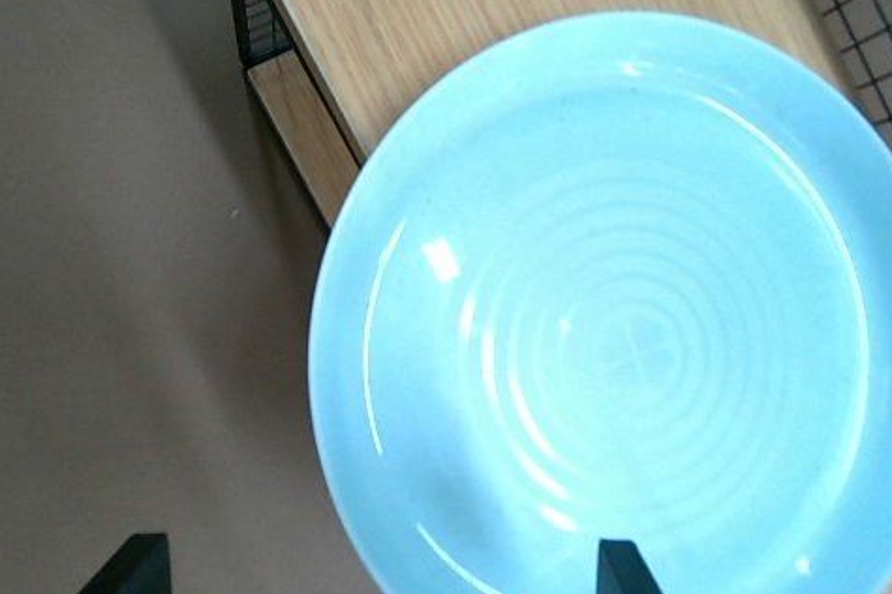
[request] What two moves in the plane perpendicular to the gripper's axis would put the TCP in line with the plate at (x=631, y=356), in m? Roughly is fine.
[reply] Move 0.07 meters to the right and 0.04 meters up.
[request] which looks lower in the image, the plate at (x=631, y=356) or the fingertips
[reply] In the image, the fingertips appear lower than the plate at (x=631, y=356).
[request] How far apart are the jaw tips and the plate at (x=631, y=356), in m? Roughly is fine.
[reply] My estimate: 0.09 meters.
